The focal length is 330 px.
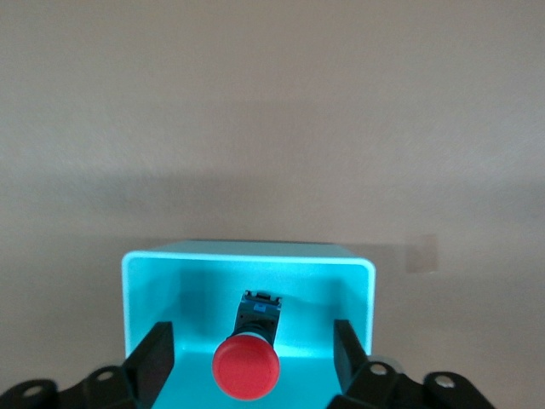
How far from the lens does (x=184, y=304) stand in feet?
0.874

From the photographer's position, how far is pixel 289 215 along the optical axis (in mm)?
250

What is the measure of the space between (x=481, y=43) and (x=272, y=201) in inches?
7.19

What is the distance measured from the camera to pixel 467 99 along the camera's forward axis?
0.761 ft

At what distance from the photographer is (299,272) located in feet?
0.844

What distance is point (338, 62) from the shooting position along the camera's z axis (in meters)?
0.234

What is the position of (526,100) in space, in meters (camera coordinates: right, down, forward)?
(0.176, -0.076, 0.229)

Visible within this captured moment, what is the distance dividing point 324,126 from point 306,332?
0.162 m

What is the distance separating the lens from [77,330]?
0.897ft

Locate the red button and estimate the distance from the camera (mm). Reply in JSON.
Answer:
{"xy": [247, 365], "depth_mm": 185}

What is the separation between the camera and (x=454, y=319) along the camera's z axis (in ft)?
0.829

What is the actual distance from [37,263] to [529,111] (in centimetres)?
39.2

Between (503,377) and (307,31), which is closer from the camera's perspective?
(307,31)

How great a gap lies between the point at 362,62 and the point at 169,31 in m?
0.141

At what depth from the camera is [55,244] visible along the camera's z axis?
0.869ft

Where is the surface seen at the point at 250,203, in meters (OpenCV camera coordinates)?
(-0.018, -0.004, 0.251)

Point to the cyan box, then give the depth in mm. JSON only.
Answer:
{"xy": [247, 258], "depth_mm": 203}
